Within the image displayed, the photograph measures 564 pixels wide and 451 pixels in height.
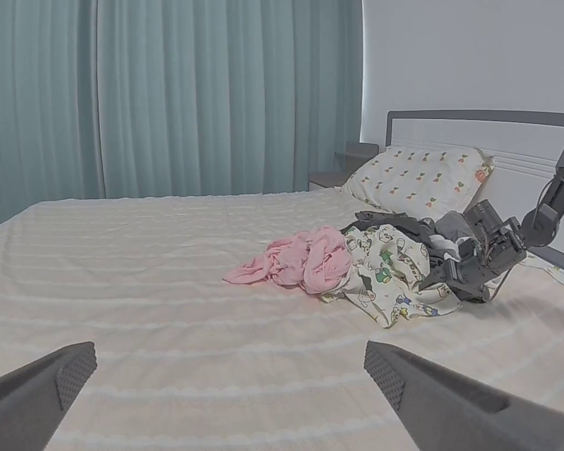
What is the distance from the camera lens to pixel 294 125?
173.9 cm

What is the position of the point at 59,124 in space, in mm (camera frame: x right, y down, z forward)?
(-1208, -550, 1226)

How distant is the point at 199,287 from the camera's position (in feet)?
2.018

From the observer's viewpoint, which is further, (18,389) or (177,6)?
(177,6)

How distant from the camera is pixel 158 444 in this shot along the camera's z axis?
0.267 metres

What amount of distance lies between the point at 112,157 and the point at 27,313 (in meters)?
1.215

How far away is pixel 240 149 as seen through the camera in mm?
1658

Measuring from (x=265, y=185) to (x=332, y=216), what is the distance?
2.453 feet

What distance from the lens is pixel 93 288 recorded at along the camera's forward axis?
21.73 inches

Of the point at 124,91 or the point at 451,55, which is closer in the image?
the point at 451,55

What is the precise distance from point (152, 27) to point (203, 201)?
1031 mm

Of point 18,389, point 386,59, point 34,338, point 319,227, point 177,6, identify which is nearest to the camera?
point 18,389

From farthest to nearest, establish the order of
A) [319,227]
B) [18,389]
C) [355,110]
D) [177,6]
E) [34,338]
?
[355,110] → [177,6] → [319,227] → [34,338] → [18,389]

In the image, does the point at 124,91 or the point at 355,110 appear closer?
the point at 124,91

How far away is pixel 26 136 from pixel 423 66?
219.6cm

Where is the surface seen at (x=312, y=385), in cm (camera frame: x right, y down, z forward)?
(4.9, 22.4, 38.4)

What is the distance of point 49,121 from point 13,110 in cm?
25.3

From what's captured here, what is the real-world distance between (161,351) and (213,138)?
138.0cm

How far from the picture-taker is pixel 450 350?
1.490ft

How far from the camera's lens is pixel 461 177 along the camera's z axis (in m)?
1.028

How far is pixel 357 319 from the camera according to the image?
0.539m

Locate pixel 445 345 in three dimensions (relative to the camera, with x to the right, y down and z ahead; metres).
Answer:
(0.291, 0.210, 0.466)

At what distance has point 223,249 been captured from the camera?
2.680 feet
